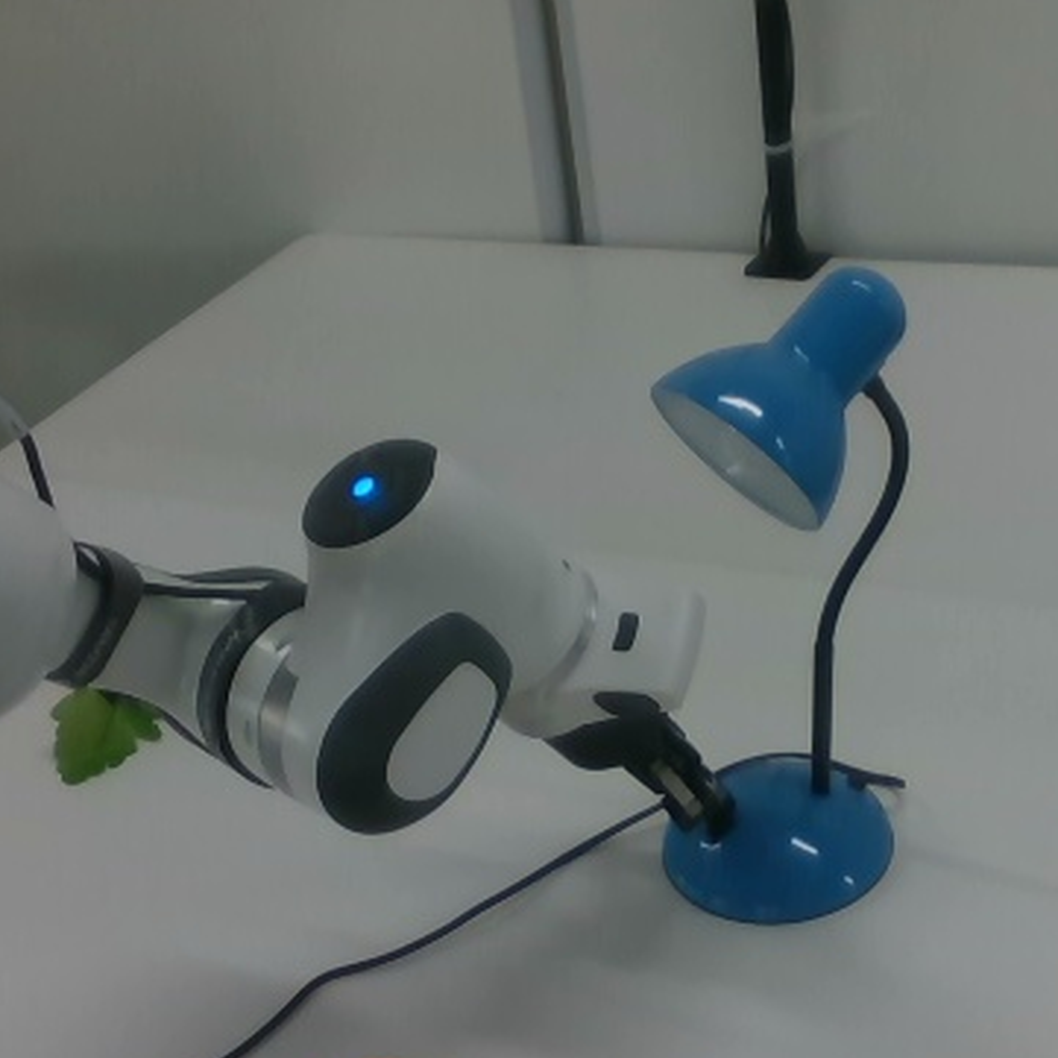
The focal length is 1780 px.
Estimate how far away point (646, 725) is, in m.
0.943
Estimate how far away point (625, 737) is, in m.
0.939
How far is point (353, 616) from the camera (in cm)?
80.3
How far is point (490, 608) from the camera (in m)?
0.834
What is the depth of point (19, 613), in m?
0.655
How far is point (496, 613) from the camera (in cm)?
83.8
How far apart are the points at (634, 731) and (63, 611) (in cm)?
35.2
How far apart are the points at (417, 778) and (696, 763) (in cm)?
23.7
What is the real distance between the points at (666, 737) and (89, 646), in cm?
32.4
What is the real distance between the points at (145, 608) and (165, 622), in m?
0.016
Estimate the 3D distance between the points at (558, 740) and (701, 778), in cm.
12.2
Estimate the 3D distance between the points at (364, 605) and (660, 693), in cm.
15.7
